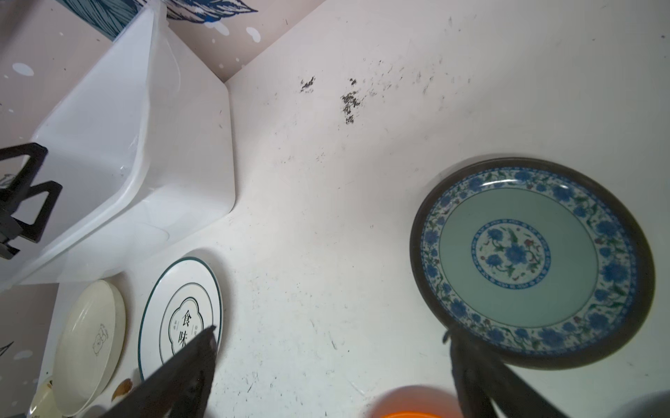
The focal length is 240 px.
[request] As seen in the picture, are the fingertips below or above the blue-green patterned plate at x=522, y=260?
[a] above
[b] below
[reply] b
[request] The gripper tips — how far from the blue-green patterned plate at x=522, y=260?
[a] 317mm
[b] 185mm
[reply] b
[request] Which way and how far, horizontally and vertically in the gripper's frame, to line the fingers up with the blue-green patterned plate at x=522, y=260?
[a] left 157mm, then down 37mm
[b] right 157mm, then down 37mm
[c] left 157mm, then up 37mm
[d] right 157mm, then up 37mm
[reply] b
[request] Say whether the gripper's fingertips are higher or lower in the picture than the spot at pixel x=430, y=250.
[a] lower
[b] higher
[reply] a
